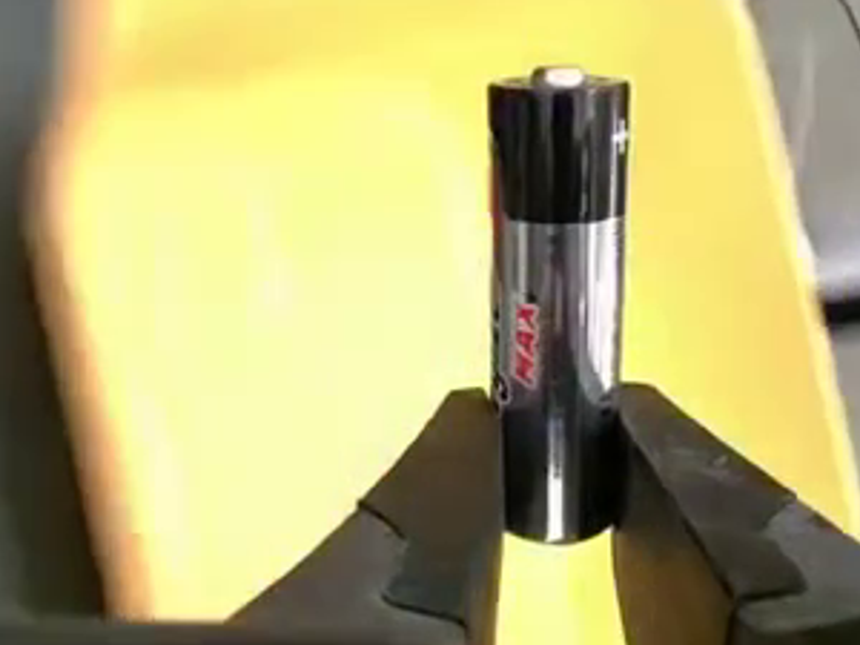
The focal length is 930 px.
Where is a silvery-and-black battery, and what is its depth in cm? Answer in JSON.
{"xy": [557, 285], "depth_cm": 9.2}
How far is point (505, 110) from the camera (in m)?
0.090
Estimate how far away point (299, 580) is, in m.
0.064
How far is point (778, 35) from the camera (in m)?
2.086
